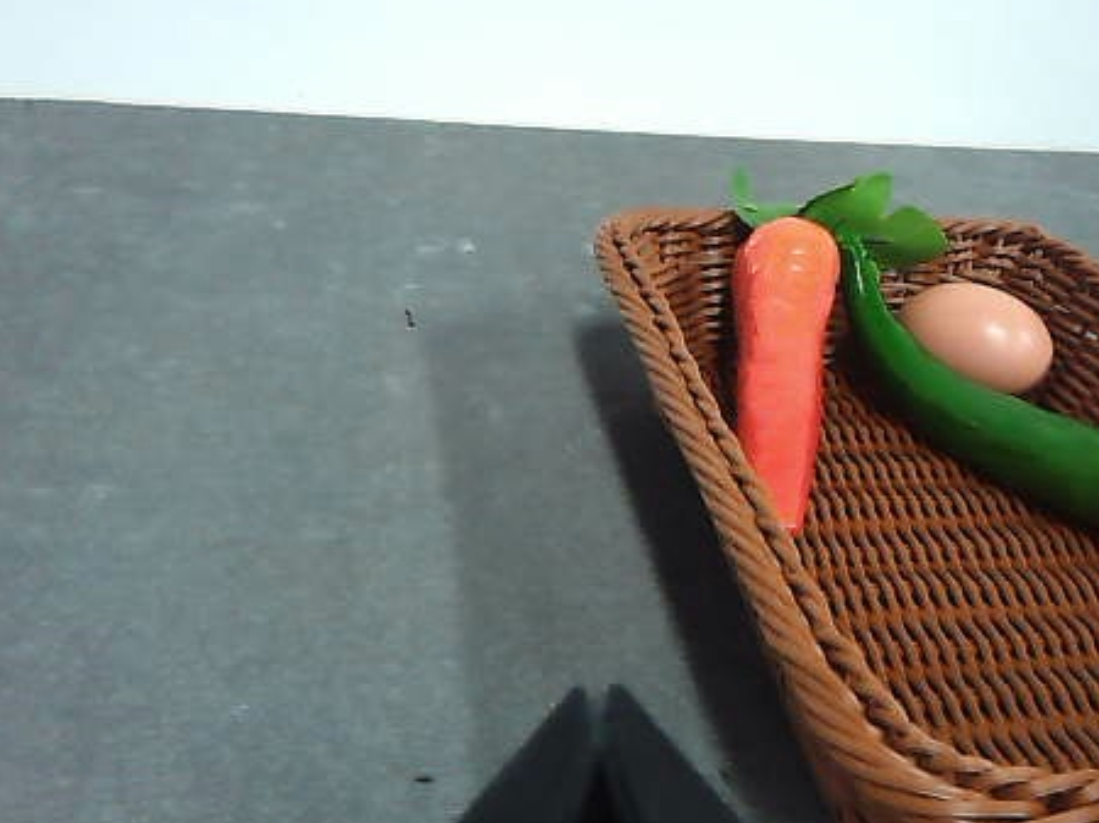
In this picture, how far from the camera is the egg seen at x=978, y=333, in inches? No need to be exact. Somewhere near 16 inches.
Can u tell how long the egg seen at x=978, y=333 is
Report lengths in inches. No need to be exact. Somewhere around 2 inches.
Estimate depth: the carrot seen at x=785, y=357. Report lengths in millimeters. Looks like 367 millimeters.
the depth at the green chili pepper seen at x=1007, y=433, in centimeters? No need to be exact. The depth is 37 centimeters.
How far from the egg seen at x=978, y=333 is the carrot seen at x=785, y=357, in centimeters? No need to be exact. ~9 centimeters
